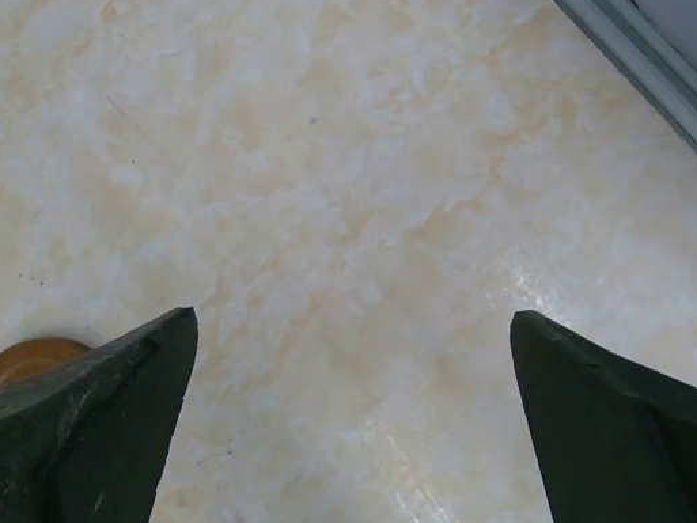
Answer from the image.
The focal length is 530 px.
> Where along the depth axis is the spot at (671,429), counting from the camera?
73 mm
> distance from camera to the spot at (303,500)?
327 mm
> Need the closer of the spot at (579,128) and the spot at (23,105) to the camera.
the spot at (579,128)
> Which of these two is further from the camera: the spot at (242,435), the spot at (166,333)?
the spot at (242,435)
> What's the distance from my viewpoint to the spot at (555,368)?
116 mm
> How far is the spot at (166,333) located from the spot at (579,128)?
283 mm
